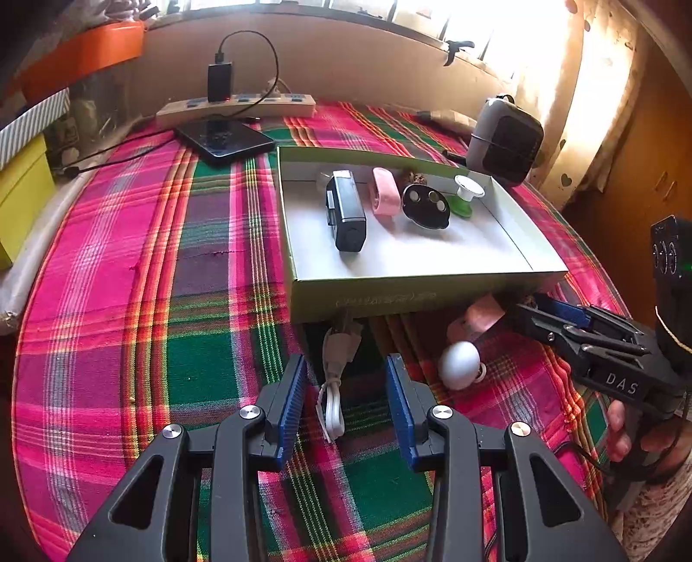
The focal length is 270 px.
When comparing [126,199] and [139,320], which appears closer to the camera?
[139,320]

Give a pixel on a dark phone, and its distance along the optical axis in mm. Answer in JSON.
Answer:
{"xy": [225, 141], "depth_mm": 235}

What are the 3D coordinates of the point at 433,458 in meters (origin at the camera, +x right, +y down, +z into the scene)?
(0.025, 0.048, 0.064)

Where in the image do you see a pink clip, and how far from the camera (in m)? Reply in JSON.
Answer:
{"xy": [386, 197], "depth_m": 0.195}

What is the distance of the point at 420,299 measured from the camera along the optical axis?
0.148m

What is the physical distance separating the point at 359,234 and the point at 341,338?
7.1 centimetres

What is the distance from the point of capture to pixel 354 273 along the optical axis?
16.7 centimetres

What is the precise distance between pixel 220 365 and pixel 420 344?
0.359 feet

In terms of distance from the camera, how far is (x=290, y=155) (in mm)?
197

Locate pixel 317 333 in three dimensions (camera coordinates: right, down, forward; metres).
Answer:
(-0.015, 0.021, 0.139)

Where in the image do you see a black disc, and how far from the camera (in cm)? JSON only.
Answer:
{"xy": [426, 207], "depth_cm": 20.7}

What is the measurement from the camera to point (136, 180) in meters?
0.186

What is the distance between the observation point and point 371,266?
0.571 ft

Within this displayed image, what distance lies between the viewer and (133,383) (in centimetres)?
9.8

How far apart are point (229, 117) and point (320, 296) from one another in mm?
354

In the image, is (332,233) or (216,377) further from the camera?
(332,233)

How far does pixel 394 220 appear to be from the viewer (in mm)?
211

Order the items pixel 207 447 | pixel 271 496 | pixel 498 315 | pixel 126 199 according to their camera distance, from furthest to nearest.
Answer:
pixel 126 199 → pixel 498 315 → pixel 271 496 → pixel 207 447

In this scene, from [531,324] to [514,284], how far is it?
0.035 meters

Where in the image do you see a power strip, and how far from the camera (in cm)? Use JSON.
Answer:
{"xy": [236, 108], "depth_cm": 29.7}

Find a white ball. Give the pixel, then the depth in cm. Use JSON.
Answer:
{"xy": [459, 365], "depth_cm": 12.2}

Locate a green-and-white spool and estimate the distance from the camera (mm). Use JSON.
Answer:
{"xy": [465, 197], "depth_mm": 231}

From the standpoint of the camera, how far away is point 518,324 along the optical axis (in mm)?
149
